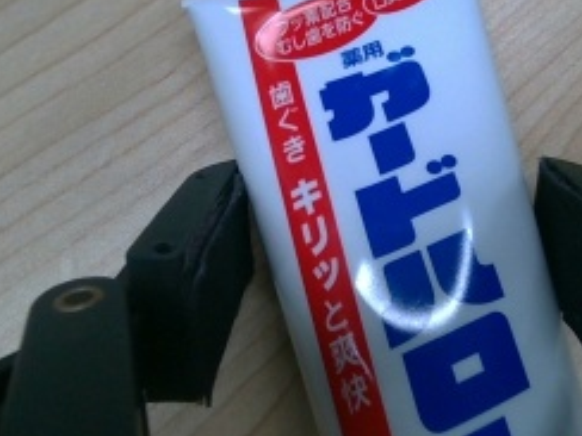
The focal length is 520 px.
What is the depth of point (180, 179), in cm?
11.0
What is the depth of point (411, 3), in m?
0.101
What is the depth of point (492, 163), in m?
0.084
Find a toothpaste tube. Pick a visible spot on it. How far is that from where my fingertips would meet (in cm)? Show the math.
Where the fingertips would meet: at (383, 201), depth ~ 11.4 cm
Toothpaste tube: at (347, 48), depth ~ 9.8 cm
Ahead = object depth - fingertip depth = 9.8 - 11.4 = -1.6 cm
Right of the fingertips ~ -0.8 cm
Down from the fingertips ~ -3.0 cm
Total distance = sqrt(ahead**2 + right**2 + down**2) = sqrt((-1.6)**2 + (-0.8)**2 + (-3.0)**2) = 3.5 cm
